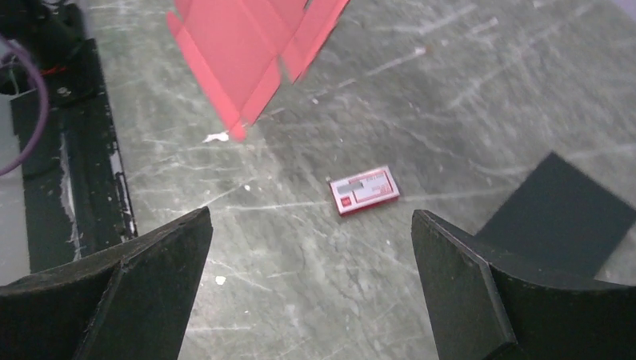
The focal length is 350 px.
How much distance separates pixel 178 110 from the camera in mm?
463

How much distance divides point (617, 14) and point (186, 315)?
2.107ft

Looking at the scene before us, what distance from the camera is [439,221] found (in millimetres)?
125

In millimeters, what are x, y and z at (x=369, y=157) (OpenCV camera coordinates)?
(61, -27, 412)

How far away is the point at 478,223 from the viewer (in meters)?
0.37

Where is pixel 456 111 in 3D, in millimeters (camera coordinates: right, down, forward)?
(173, -85, 428)

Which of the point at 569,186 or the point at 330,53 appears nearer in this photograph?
the point at 569,186

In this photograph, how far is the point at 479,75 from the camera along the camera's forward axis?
447 mm

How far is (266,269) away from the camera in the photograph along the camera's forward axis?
370 millimetres

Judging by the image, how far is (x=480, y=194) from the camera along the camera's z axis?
38.3 centimetres

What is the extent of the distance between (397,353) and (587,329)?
31.0cm

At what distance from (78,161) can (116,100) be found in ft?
0.32

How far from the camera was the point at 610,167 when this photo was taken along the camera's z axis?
38.3 centimetres

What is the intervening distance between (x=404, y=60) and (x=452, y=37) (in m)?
0.08

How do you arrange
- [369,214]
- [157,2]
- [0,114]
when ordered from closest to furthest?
1. [369,214]
2. [0,114]
3. [157,2]

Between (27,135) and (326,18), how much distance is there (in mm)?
465

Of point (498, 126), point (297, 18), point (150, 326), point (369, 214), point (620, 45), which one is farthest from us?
point (620, 45)

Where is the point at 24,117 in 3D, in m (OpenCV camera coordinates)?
(-0.399, -0.085, 0.474)

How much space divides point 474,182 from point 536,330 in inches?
13.98

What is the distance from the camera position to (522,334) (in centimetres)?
6.7

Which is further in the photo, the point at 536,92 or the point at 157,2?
the point at 157,2

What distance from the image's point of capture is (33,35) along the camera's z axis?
1.452ft

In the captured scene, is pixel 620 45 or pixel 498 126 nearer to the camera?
pixel 498 126
